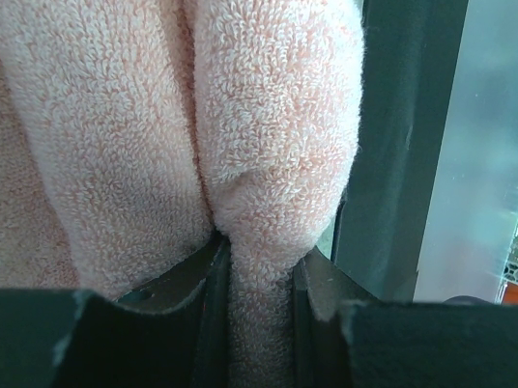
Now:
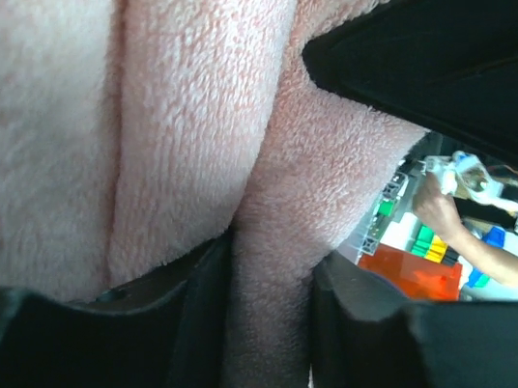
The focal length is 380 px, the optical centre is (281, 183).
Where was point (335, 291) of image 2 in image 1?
on the gripper
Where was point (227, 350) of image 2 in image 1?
on the gripper
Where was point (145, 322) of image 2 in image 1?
on the gripper
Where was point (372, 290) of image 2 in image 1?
on the gripper
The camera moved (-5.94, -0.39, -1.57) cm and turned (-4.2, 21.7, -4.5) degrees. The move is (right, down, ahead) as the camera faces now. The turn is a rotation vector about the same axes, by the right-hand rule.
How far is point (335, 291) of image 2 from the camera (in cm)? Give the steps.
In image 1: it moves with the camera, so can't triangulate
Depth ≈ 8.0 cm
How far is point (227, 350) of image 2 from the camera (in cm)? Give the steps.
In image 1: it moves with the camera, so can't triangulate
Depth ≈ 11.4 cm
